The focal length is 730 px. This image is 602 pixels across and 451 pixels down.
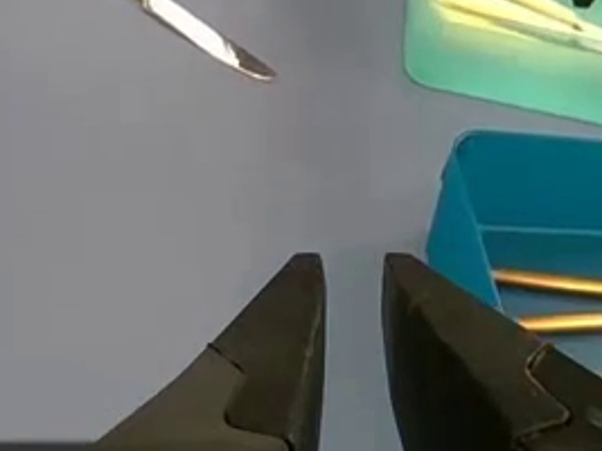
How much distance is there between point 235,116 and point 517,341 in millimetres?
350

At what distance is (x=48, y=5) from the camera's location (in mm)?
441

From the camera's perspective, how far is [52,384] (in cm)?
30.4

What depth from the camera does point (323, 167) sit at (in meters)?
0.403

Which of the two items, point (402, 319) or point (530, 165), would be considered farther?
point (530, 165)

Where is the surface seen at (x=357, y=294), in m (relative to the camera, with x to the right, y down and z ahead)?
(0.027, 0.032, 0.357)

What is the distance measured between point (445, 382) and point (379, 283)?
28.5 centimetres

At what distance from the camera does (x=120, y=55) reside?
42.7cm

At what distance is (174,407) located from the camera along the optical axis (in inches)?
2.53

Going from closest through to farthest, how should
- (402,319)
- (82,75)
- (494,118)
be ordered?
(402,319)
(82,75)
(494,118)

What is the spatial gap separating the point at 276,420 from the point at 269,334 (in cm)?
1.7

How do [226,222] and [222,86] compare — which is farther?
[222,86]

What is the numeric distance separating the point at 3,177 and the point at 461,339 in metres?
0.327

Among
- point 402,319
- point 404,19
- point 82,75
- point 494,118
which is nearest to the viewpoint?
point 402,319

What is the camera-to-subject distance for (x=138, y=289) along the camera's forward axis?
1.106 ft

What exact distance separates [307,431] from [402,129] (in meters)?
0.376

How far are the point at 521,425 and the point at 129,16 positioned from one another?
432 millimetres

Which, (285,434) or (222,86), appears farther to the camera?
(222,86)

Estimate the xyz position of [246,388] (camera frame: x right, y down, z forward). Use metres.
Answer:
(-0.005, 0.015, 0.067)

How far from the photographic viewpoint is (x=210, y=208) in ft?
1.220

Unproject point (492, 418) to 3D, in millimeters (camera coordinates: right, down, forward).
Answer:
(17, 17, 68)

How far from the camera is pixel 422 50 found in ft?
1.456

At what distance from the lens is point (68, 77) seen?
0.408 meters
